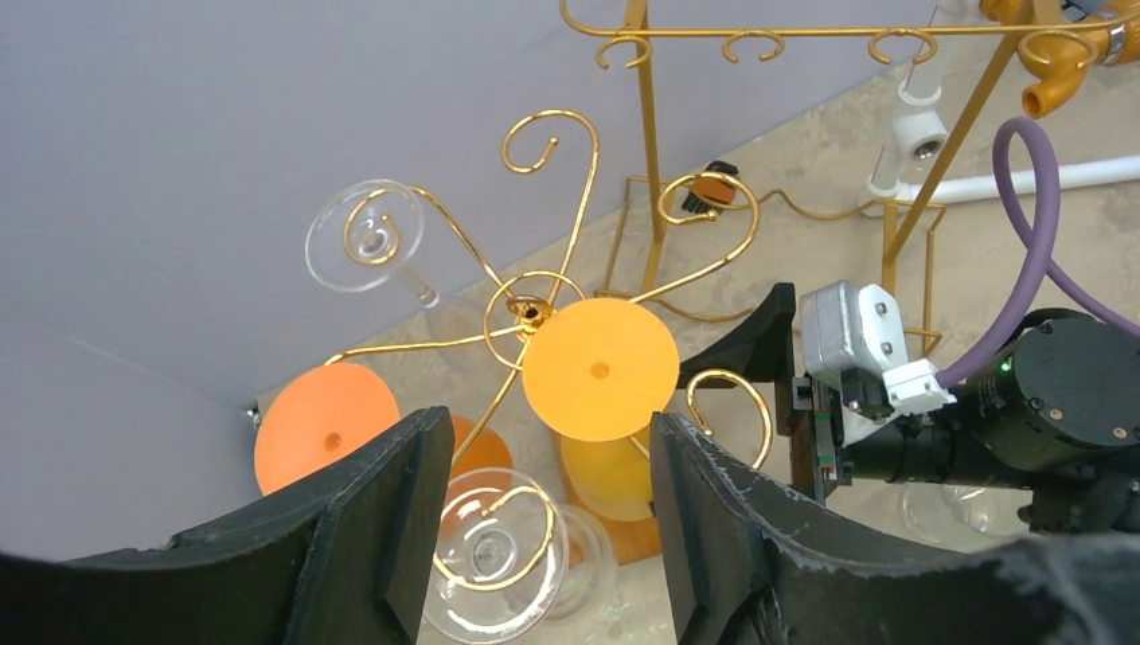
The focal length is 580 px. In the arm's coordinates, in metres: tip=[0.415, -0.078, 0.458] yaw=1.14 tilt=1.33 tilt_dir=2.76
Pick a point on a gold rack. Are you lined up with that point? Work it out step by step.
Gold rack: pixel (1031, 30)
Where the gripper would land, going straight down: (660, 574)
Offset right in the picture ≈ 0.256 m
Offset up in the picture ≈ 0.263 m
Picture right, in the arm's axes = (cos(yaw), sin(yaw)) = (cos(1.14), sin(1.14)) = (0.418, 0.909)
Picture up, in the arm's axes = (-sin(yaw), cos(yaw)) = (-0.909, 0.418)
Move = offset right · picture right + offset up · picture up = 0.256 · (0.418, 0.909) + 0.263 · (-0.909, 0.418) = (-0.132, 0.343) m
Target = tip + move = (0.415, -0.078) + (-0.132, 0.343) = (0.283, 0.265) m
Length of the move = √((-0.132)² + 0.343²) = 0.368 m
Lined up (within 0.02 m)? 0.368 ≥ 0.02, so no
